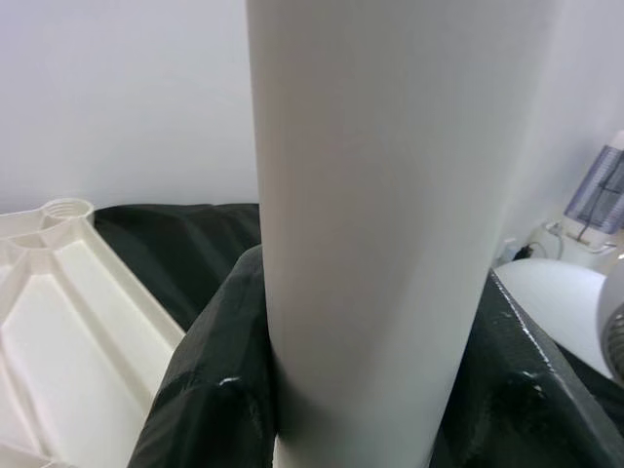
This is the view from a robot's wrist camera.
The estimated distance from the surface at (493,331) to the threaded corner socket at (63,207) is 0.575 meters.
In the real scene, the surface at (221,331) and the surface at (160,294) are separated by 0.490 meters, point to point.
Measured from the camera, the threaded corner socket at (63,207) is 0.507 meters away.
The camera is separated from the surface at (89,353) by 0.407 meters.
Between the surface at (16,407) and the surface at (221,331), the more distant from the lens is the surface at (16,407).
